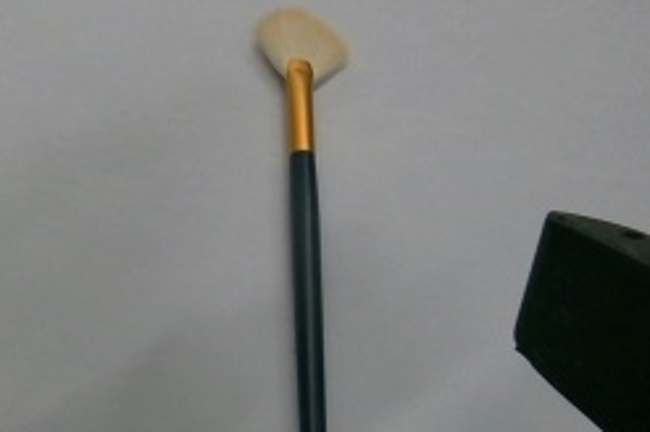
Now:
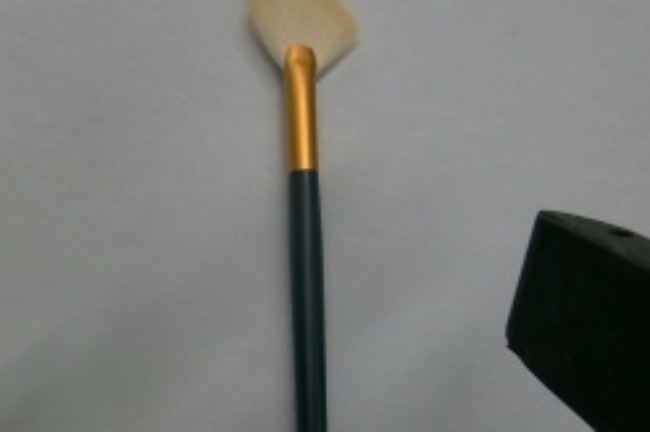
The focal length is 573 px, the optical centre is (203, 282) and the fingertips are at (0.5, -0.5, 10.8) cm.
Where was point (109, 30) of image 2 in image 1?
[137, 48]
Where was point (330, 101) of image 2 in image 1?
[326, 106]
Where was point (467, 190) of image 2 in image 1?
[458, 183]
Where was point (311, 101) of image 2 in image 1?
[309, 103]
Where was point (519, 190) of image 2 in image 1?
[512, 188]
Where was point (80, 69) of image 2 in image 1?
[110, 77]
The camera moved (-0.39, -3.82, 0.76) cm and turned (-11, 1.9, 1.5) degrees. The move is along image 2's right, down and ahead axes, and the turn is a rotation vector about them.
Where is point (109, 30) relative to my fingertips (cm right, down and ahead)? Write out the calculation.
In image 1: (137, 48)
Lens distortion: small
With the camera's turn undone = (137, 48) rotated by (11, -1.9, -1.5) degrees = (101, -92)
Shift in y = -92 - 30 = -122 px
Pixels from centre = -92 - 282 = -374 px
Depth = (focal length * move down - pixels from centre * move ahead) / shift = (573 * (-3.82) - (-374) * 0.76) / (-122) = (-2188.86 - (-284.24)) / (-122) = -1904.62 / (-122) = 15.6 cm
Right of the camera = (x - centre x) * depth / focal length = (109 - 203) * 15.6 / 573 = -2.6 cm
Down from the camera = (y - centre y) * depth / focal length = (30 - 282) * 15.6 / 573 = -6.9 cm
Offset = (right, down, depth) - fingertips = (-2.6, -6.9, 15.6) - (0.5, -0.5, 10.8) = (-3.1, -6.4, 4.8) cm
Between the fingers? no
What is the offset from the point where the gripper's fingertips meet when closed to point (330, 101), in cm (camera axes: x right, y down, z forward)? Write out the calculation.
In image 1: (326, 106)
Lens distortion: small
With the camera's turn undone = (326, 106) rotated by (11, -1.9, -1.5) degrees = (309, -25)
Shift in y = -25 - 101 = -126 px
Pixels from centre = -25 - 282 = -307 px
Depth = (focal length * move down - pixels from centre * move ahead) / shift = (573 * (-3.82) - (-307) * 0.76) / (-126) = (-2188.86 - (-233.32)) / (-126) = -1955.54 / (-126) = 15.5 cm
Right of the camera = (x - centre x) * depth / focal length = (330 - 203) * 15.5 / 573 = 3.4 cm
Down from the camera = (y - centre y) * depth / focal length = (101 - 282) * 15.5 / 573 = -4.9 cm
Offset = (right, down, depth) - fingertips = (3.4, -4.9, 15.5) - (0.5, -0.5, 10.8) = (2.9, -4.4, 4.7) cm
Between the fingers? no
